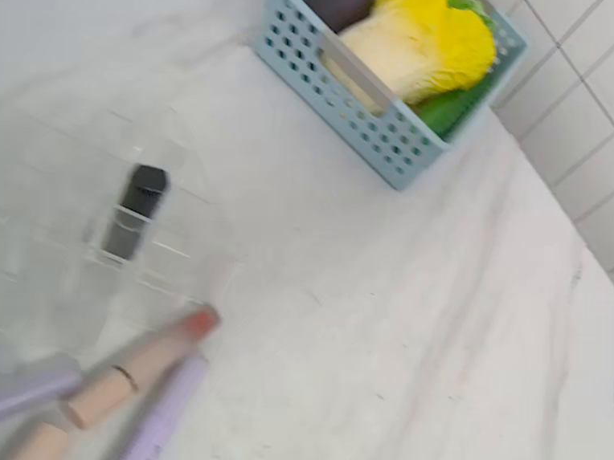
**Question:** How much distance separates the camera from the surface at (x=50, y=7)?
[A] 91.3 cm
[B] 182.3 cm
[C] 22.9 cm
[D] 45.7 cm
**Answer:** [D]

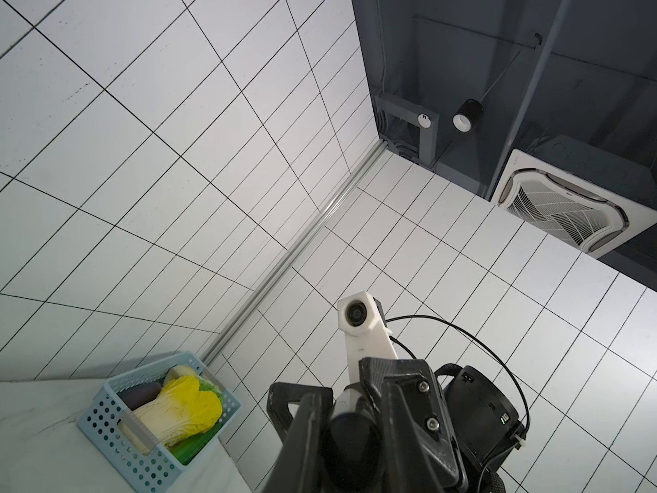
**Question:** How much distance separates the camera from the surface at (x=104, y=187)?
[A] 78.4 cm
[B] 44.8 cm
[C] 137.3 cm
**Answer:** [B]

